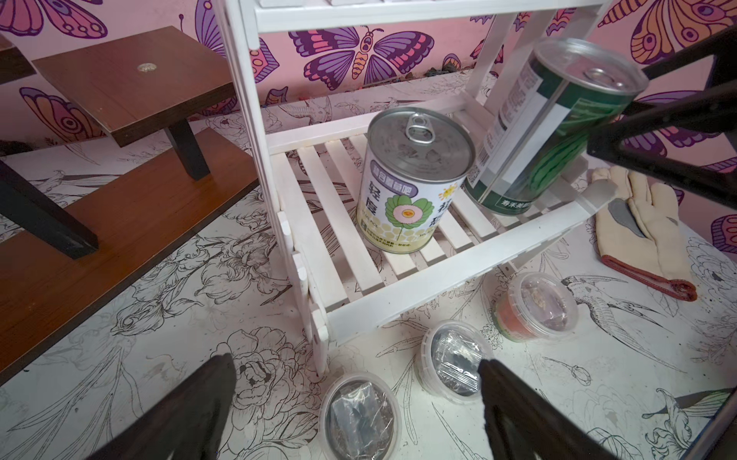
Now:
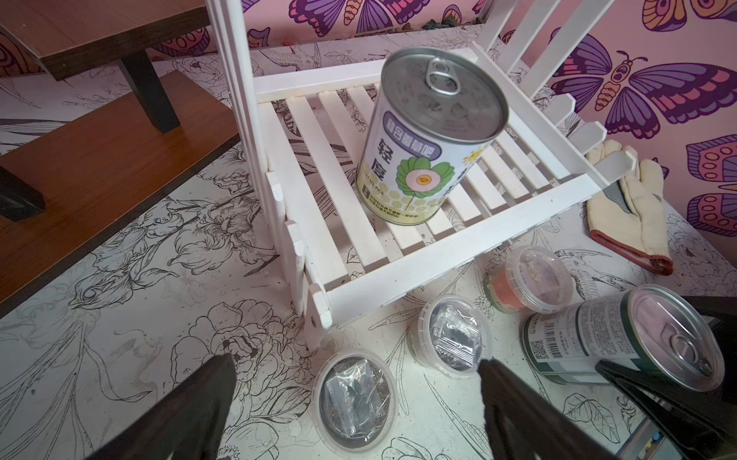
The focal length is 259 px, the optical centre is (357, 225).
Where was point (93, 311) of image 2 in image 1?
[130, 337]
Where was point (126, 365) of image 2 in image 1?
[155, 387]
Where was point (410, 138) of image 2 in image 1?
[391, 180]
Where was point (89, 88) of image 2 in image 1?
[139, 146]
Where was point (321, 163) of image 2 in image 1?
[325, 202]
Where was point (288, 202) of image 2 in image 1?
[295, 236]
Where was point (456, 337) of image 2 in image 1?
[459, 362]
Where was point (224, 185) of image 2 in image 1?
[245, 223]
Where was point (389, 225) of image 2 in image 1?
[386, 254]
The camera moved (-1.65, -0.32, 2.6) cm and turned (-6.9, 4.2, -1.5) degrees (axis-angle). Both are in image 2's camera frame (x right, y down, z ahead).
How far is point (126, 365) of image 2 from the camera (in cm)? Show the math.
In image 1: (155, 387)
Lens distortion: small, but non-square pixels can throw off triangulation
Depth ≈ 23.5 cm
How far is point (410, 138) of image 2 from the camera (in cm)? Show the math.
In image 1: (391, 180)
Lens distortion: small
Without the rotation = (391, 180) rotated by (6.9, -4.2, 1.5) degrees = (374, 148)
Shift in x = 374 - 410 = -36 px
Pixels from centre = 374 - 357 = 17 px
Depth = (focal length * move right - pixels from centre * move ahead) / shift = (259 * (-1.65) - 17 * 2.6) / (-36) = (-427.35 - 44.2) / (-36) = -471.55 / (-36) = 13.1 cm
